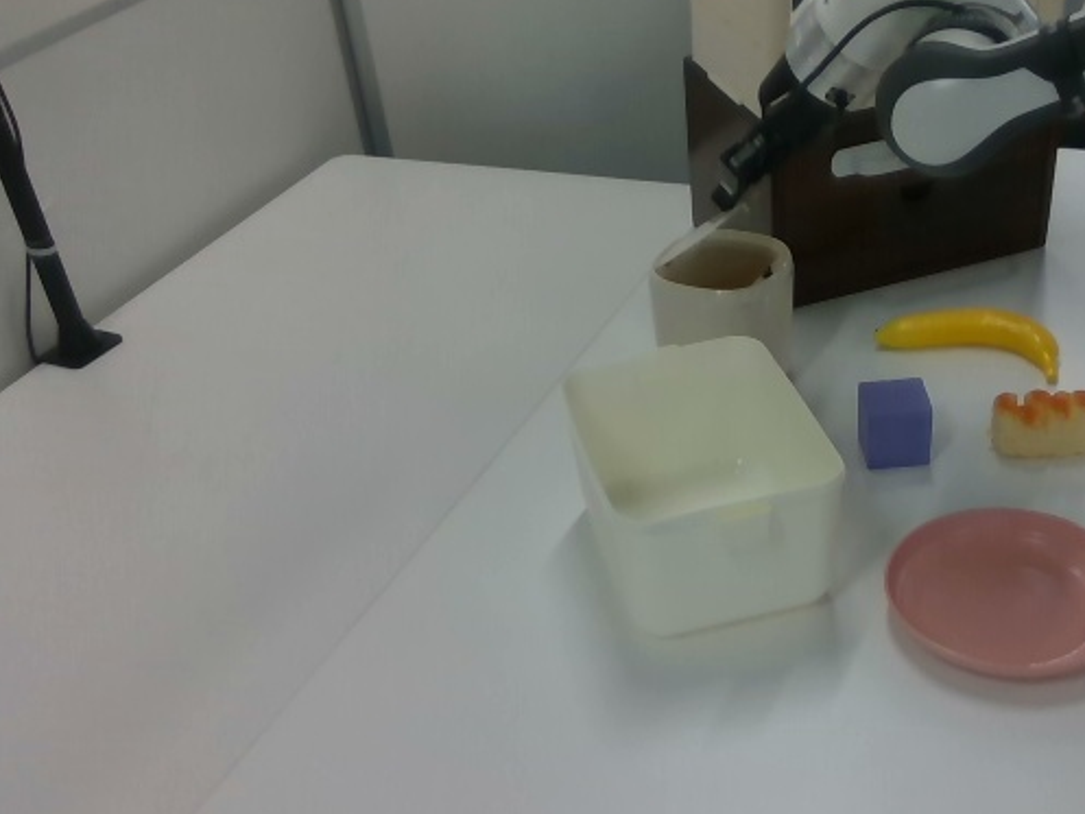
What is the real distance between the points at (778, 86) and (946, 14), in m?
0.16
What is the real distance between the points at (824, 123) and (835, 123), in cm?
1.4
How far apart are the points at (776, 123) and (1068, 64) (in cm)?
29.1
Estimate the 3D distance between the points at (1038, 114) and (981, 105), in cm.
4.1
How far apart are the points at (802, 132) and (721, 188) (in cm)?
12.8
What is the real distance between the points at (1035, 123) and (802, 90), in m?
0.25
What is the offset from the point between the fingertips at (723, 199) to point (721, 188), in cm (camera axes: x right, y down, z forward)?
-0.3, -0.5, -2.3
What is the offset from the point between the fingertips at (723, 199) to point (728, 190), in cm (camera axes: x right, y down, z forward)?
0.3, -0.3, -2.6
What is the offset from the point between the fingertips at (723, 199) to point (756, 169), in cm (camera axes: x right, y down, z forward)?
2.8, -1.4, -6.2
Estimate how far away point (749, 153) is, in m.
1.18
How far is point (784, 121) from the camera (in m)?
1.15
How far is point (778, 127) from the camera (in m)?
1.16
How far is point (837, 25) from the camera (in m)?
1.07
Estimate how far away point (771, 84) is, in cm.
115.1
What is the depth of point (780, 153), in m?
1.19
